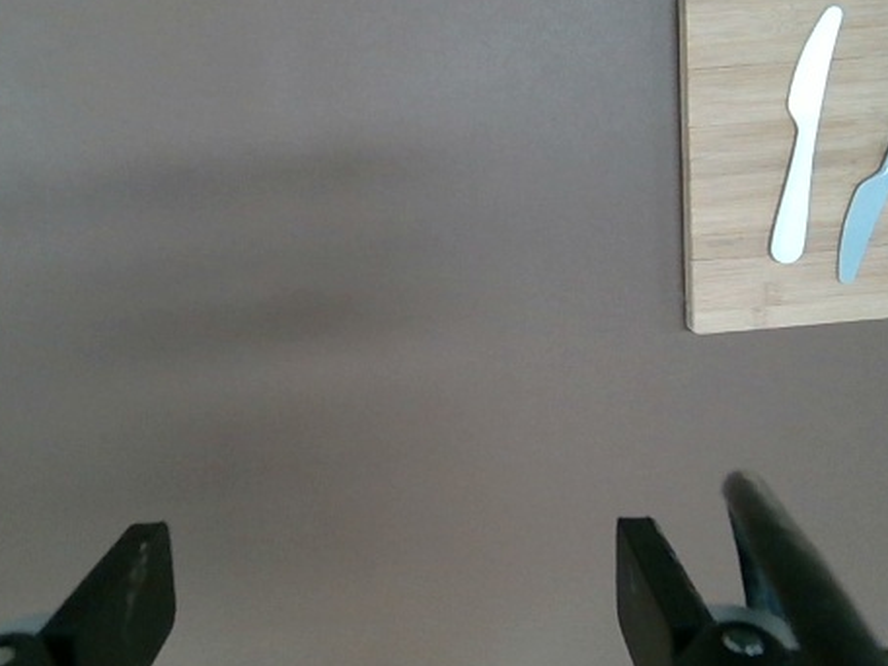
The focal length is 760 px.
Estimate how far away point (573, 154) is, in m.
0.527
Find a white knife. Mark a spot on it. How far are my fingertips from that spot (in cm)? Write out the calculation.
Where the fingertips would meet: pixel (393, 530), depth ≈ 16.4 cm
White knife: pixel (809, 86), depth ≈ 50.4 cm
Forward = object depth − fingertip depth = 50.4 − 16.4 = 34.0 cm
Right of the fingertips ≈ 25.7 cm
Down from the fingertips ≈ -17.4 cm
Straight-line distance = √(forward² + right² + down²) = √(34.0² + 25.7² + (-17.4)²) = 46.0 cm
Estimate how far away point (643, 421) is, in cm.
56.6
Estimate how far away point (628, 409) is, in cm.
56.3
